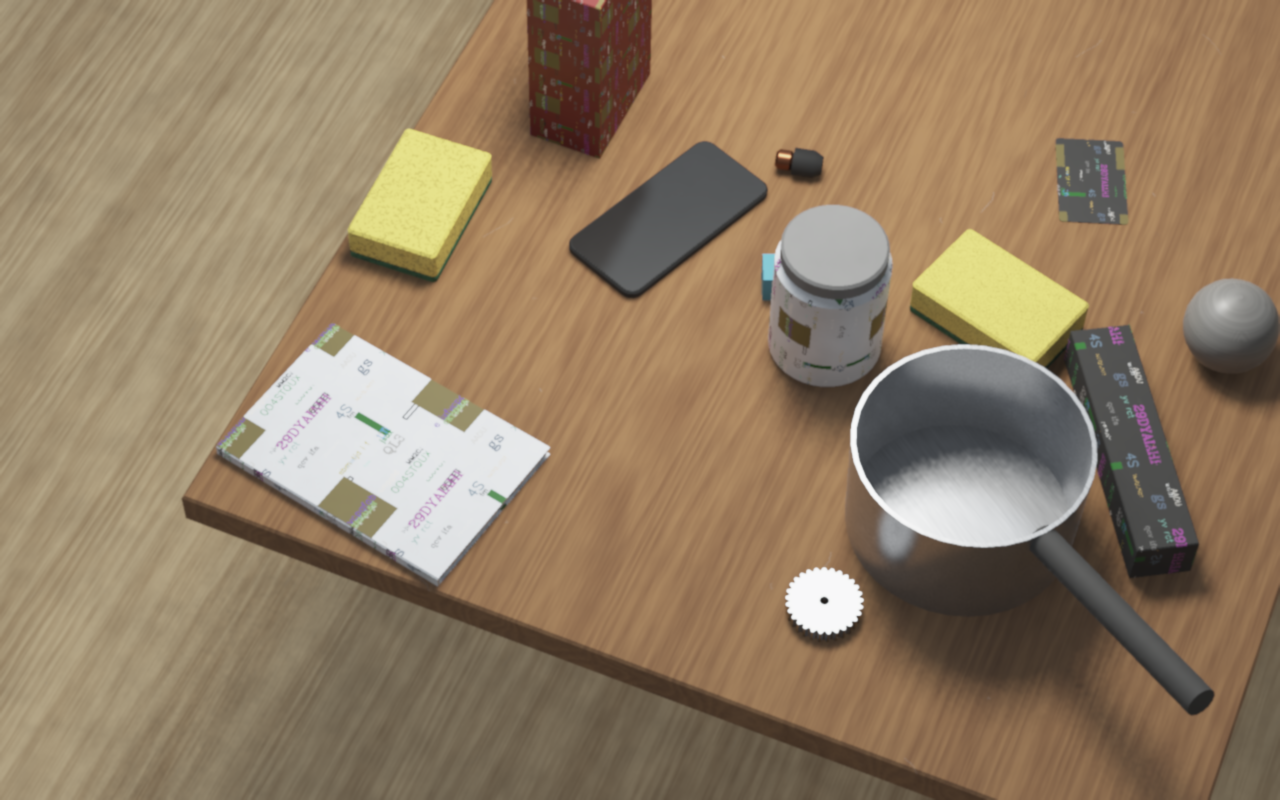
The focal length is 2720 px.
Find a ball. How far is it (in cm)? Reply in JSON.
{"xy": [1231, 326], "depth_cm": 198.7}
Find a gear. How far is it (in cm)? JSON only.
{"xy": [823, 605], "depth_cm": 190.3}
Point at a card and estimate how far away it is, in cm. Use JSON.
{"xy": [1091, 181], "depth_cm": 214.6}
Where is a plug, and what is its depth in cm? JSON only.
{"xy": [800, 162], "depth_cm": 212.9}
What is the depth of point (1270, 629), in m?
2.735
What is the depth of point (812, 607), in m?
1.902
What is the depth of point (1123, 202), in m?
2.134
